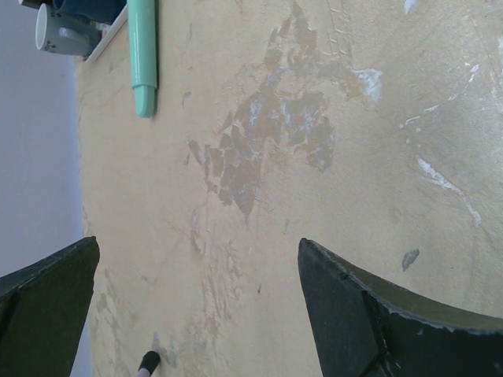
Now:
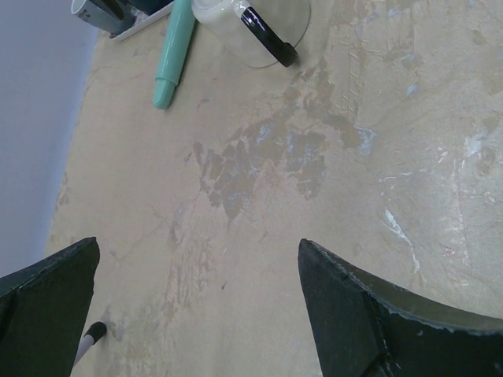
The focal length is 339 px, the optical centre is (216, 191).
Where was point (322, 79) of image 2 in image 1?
[301, 28]
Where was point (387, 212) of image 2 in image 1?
[420, 161]
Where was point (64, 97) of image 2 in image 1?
[60, 133]
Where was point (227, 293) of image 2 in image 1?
[264, 297]
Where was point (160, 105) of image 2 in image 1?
[145, 114]
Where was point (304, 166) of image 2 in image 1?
[308, 134]
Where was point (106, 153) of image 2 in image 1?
[112, 178]
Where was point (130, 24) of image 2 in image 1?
[98, 41]
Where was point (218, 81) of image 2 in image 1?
[194, 69]
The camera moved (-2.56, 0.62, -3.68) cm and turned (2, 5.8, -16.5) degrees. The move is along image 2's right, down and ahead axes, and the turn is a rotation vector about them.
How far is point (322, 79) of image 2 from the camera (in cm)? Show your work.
Same point in image 1: (301, 28)
Lens distortion: small
Corrected for the turn = (301, 28) rotated by (-2, -5.8, 16.5) degrees = (304, 71)
Shift in x = 304 − 322 = -18 px
Pixels from centre = 304 − 216 = 88 px
Depth = (focal length × move right − pixels from centre × move ahead) / shift = (339 × (-2.56) − 88 × (-3.68)) / (-18) = (-867.84 − (-323.84)) / (-18) = -544 / (-18) = 30.2 cm
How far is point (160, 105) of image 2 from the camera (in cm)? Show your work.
Same point in image 1: (145, 114)
Lens distortion: small
Corrected for the turn = (145, 114) rotated by (-2, -5.8, 16.5) degrees = (133, 102)
Shift in x = 133 − 160 = -27 px
Pixels from centre = 133 − 216 = -83 px
Depth = (focal length × move right − pixels from centre × move ahead) / shift = (339 × (-2.56) − (-83) × (-3.68)) / (-27) = (-867.84 − 305.44) / (-27) = -1173.28 / (-27) = 43.5 cm
